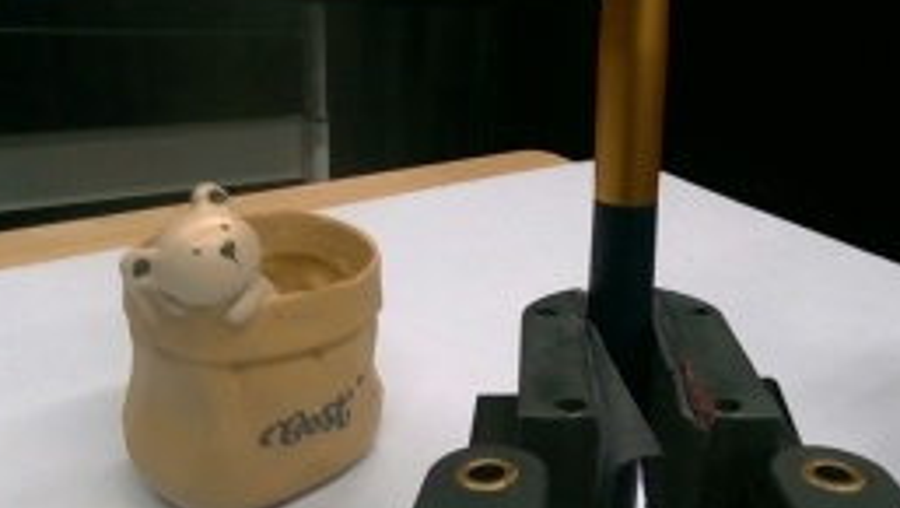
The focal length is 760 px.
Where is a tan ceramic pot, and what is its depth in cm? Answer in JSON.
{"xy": [253, 404], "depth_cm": 22.5}
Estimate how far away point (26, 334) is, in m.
0.324
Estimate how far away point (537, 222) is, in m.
0.506
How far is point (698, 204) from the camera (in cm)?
57.6
